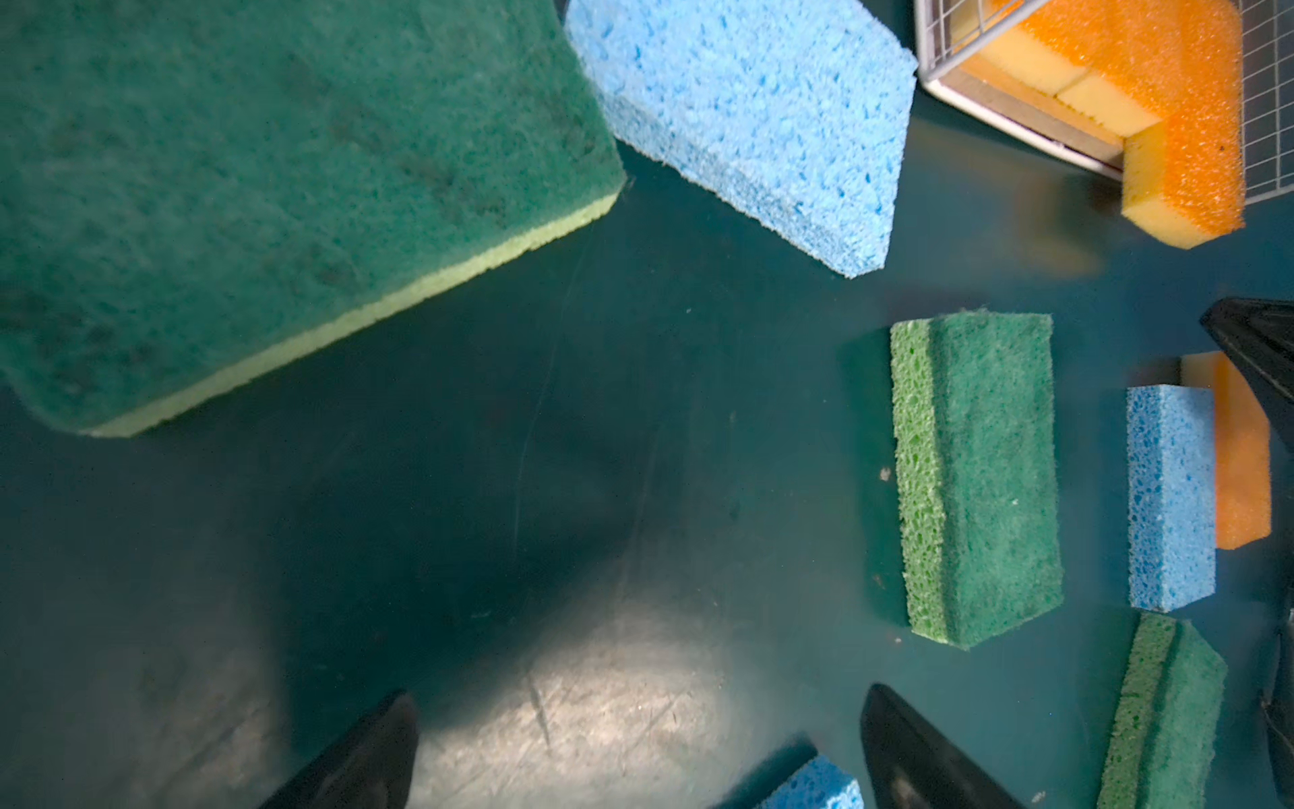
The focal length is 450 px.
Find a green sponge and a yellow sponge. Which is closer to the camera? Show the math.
Green sponge: pixel (972, 361), depth ≈ 16.1 cm
Yellow sponge: pixel (1166, 209), depth ≈ 20.4 cm
Comparison: 16.1 < 20.4
Answer: green sponge
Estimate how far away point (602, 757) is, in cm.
12.6
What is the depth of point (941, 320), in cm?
15.5
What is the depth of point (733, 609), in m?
0.145
